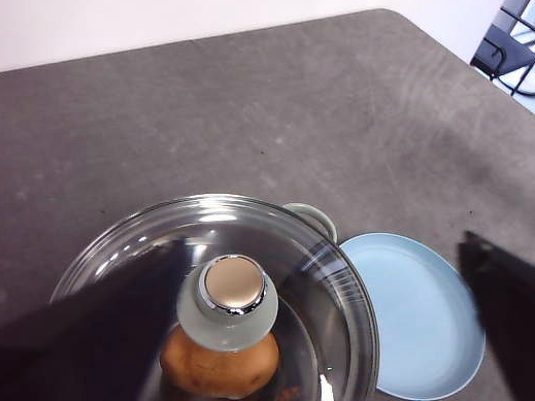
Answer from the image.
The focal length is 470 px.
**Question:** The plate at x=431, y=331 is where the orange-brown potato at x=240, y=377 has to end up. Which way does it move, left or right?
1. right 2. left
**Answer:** 1

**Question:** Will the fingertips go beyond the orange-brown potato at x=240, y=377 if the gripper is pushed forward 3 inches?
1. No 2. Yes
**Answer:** 1

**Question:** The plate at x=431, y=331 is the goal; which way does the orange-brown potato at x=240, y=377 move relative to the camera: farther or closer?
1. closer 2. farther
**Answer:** 1

